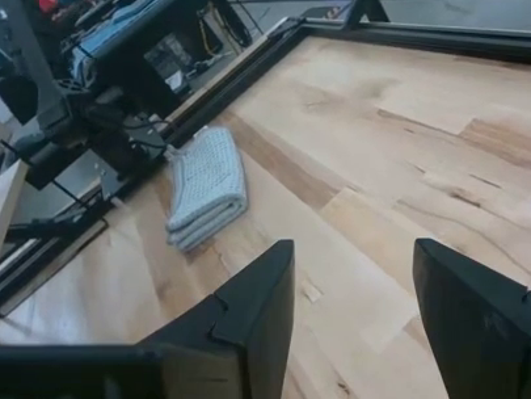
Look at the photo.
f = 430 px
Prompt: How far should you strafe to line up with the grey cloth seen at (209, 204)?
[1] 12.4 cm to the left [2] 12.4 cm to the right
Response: 1

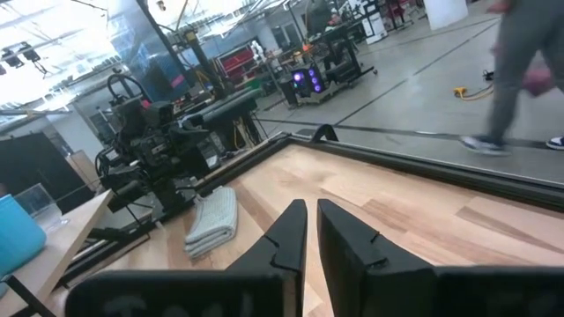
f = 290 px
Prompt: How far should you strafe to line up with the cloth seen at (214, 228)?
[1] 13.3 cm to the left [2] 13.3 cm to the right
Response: 1

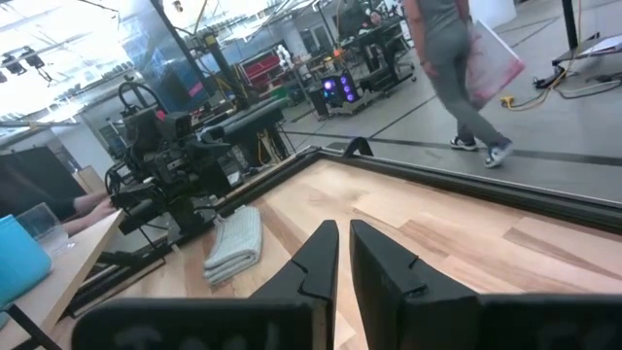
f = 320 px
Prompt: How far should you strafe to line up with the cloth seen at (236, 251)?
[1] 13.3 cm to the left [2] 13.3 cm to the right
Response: 1

